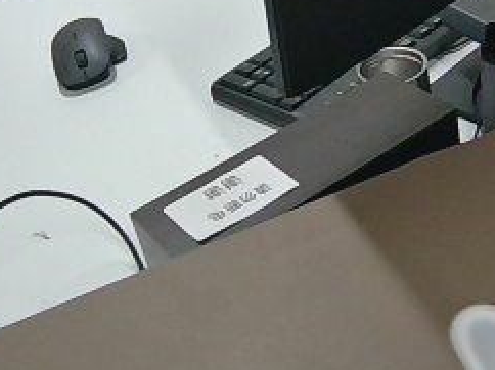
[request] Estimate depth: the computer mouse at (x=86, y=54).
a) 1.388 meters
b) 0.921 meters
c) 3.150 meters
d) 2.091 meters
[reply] b
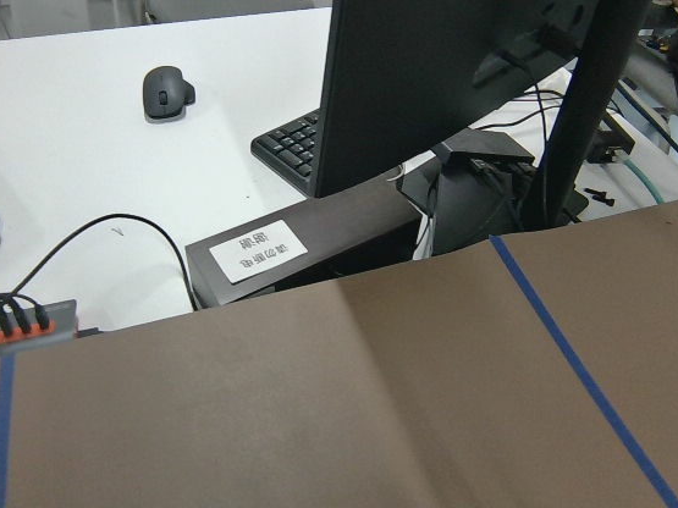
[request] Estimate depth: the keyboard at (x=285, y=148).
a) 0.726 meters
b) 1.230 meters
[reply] a
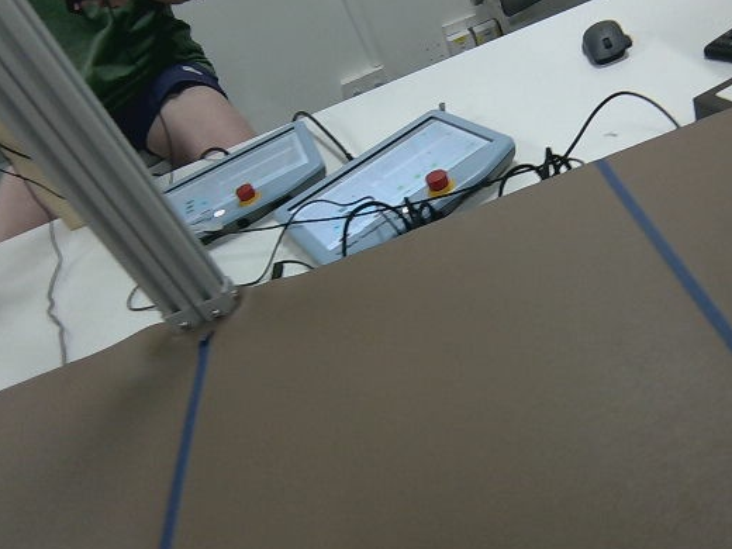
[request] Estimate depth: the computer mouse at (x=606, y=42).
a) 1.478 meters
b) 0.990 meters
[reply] b
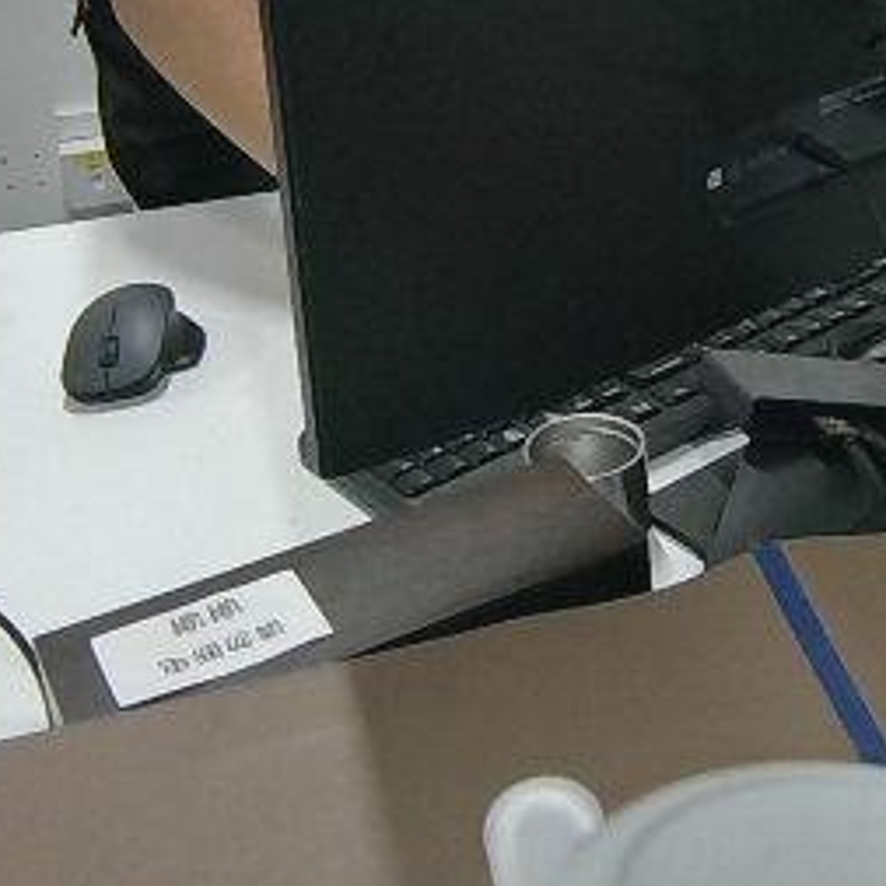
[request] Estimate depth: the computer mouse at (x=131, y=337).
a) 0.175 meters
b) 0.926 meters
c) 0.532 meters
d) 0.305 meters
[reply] b
